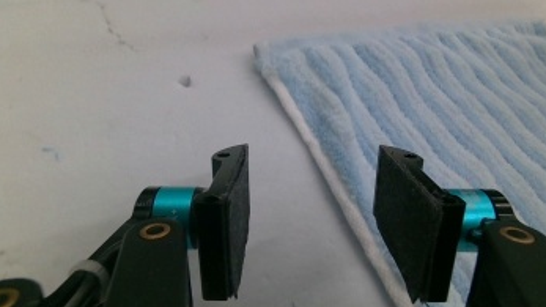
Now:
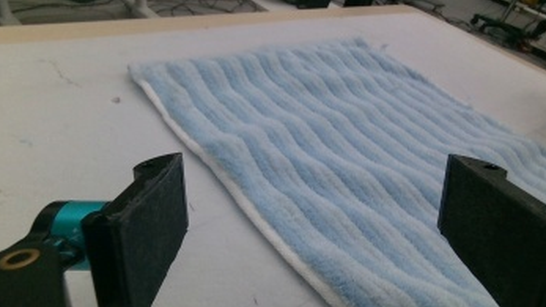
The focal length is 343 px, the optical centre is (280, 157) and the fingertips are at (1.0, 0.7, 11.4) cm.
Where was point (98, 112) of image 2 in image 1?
[159, 101]
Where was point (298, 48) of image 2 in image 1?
[463, 30]
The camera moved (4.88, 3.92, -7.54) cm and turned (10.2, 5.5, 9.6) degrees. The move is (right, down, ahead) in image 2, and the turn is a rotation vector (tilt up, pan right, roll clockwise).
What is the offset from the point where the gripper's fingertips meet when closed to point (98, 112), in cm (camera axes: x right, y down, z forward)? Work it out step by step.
Match in image 1: (159, 101)
Lens distortion: small
Without the rotation = (159, 101) rotated by (-10.2, -5.5, -9.6) degrees = (119, 186)
Disparity in y = 186 - 112 = 74 px
Pixels from centre = 186 - 157 = 29 px
Depth = (focal length · move down - pixels from centre · move ahead) / disparity = (343 · 3.92 - 29 · (-7.54)) / 74 = (1344.56 - (-218.66)) / 74 = 1563.22 / 74 = 21.1 cm
Right of the camera = (x - centre x) · depth / focal length = (98 - 280) · 21.1 / 343 = -11.2 cm
Down from the camera = (y - centre y) · depth / focal length = (112 - 157) · 21.1 / 343 = -2.8 cm
Offset = (right, down, depth) - fingertips = (-11.2, -2.8, 21.1) - (1.0, 0.7, 11.4) = (-12.2, -3.5, 9.7) cm
Between the fingers? no
